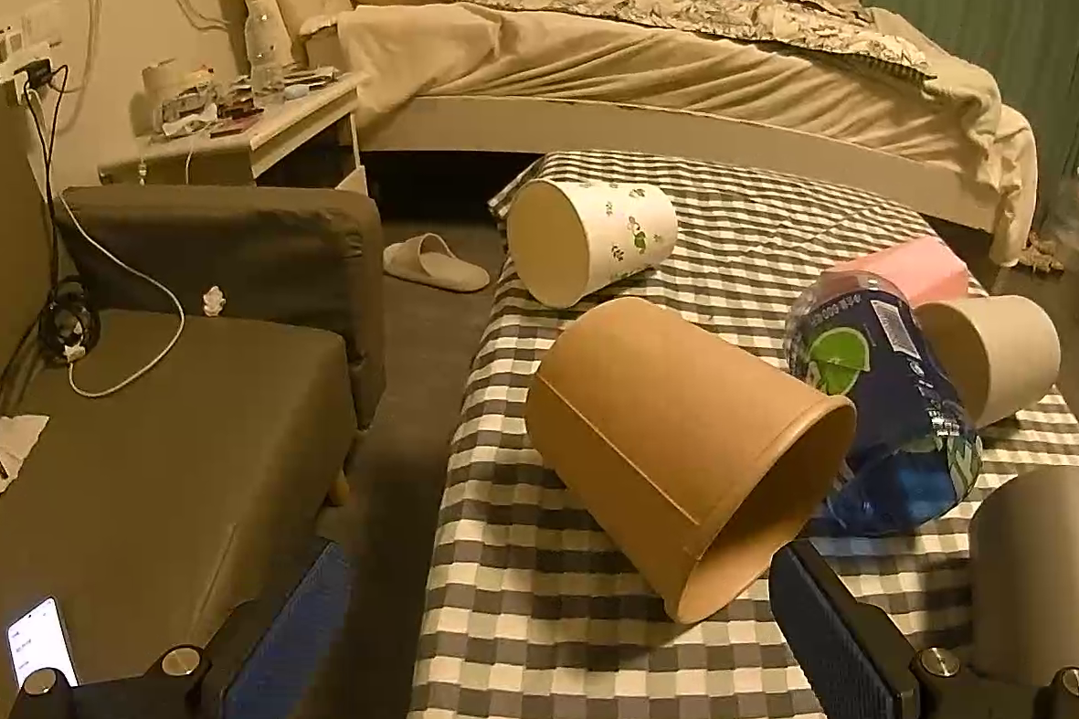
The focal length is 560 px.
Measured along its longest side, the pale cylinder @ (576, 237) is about 10cm.
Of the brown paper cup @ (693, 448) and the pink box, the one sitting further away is the pink box.
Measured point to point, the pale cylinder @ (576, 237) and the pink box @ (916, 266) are 20cm apart.
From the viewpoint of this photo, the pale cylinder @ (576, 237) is 27cm away.
